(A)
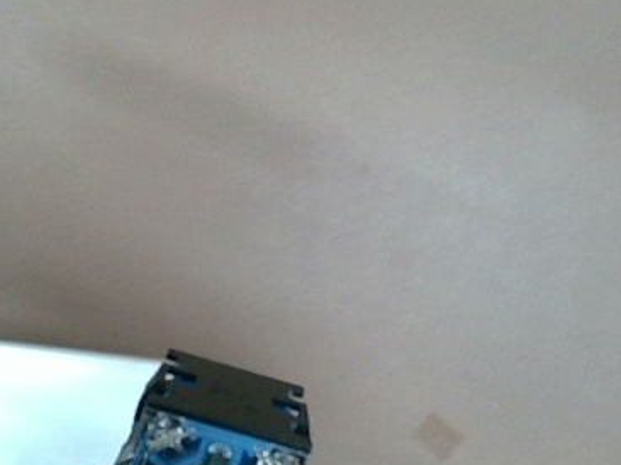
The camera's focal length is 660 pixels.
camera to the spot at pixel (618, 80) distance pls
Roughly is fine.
~19 inches.
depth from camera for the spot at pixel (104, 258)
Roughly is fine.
~19 inches.
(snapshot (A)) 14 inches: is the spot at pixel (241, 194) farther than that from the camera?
Yes.
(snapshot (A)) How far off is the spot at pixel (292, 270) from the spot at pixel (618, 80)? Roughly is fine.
~10 inches.
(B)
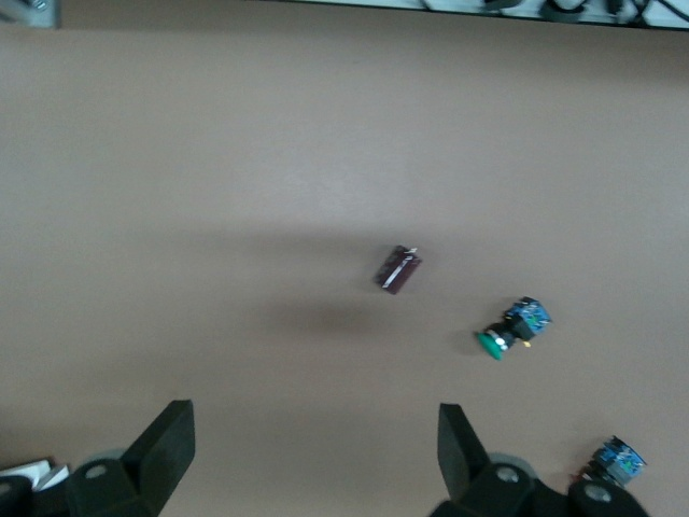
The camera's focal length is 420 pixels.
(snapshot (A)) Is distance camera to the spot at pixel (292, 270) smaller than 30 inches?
Yes.
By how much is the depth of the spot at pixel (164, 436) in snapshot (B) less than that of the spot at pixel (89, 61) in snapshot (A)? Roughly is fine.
14 inches.
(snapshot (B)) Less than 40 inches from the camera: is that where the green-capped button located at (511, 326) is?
Yes.
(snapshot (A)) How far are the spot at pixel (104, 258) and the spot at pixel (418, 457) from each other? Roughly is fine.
~11 inches.
